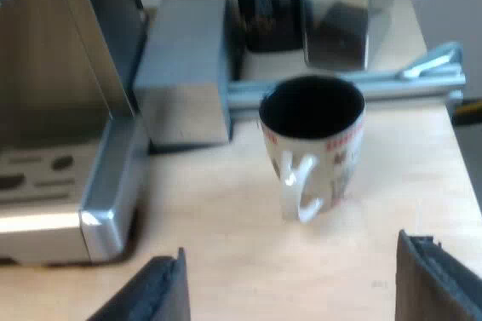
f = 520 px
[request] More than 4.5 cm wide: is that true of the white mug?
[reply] yes
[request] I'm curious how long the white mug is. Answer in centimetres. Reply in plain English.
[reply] The estimate for the length of the white mug is 11.2 cm.
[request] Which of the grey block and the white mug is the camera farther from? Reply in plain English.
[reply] Of the grey block and the white mug, the more remote from the camera is the grey block.
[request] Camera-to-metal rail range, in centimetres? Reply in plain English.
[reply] The metal rail has a depth from the camera of 52.9 cm.
